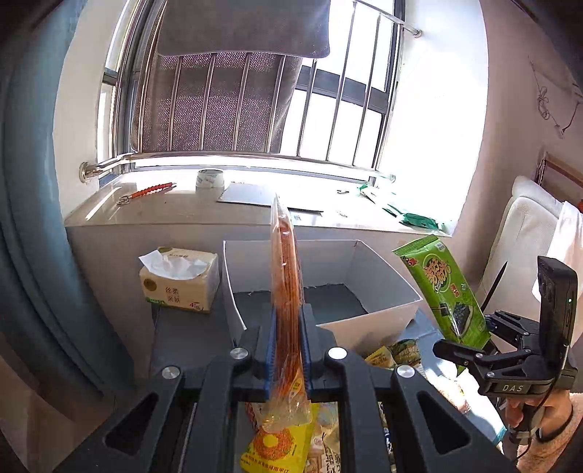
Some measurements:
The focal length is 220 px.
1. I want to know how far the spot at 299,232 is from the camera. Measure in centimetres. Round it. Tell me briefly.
50 cm, roughly.
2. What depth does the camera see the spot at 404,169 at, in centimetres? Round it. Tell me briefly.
Close to 88 cm.
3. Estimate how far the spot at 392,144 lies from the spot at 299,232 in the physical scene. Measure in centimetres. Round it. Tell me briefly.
Just about 83 cm.
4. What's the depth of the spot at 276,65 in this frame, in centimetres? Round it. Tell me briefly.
62 cm or so.
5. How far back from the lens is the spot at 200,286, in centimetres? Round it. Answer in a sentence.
The camera is 35 cm from the spot at 200,286.
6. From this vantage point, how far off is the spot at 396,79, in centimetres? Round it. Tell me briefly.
Looks like 78 cm.
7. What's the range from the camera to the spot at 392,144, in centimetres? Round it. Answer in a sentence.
Its depth is about 93 cm.
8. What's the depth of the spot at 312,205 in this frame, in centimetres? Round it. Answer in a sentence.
I'd say 62 cm.
